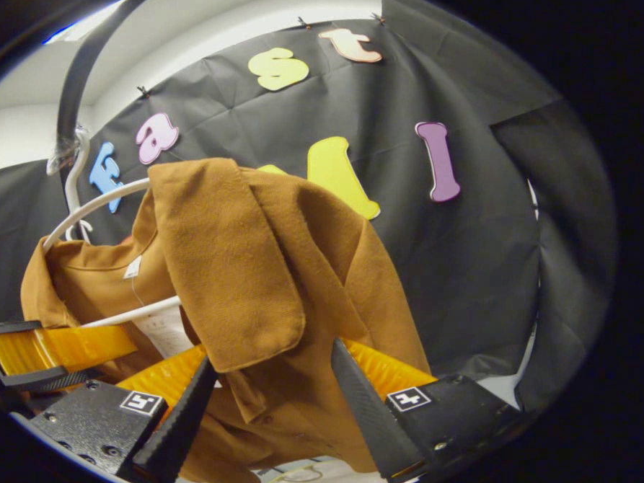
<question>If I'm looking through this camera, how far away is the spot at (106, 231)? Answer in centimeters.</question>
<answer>65.0 cm</answer>
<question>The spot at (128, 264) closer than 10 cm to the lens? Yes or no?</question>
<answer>no</answer>
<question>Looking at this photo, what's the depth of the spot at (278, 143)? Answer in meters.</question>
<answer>0.641 m</answer>
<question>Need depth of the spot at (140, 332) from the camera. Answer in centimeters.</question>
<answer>11.3 cm</answer>
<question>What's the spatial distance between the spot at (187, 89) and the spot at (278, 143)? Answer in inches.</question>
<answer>19.2 in</answer>
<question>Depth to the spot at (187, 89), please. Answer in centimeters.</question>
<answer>59.0 cm</answer>
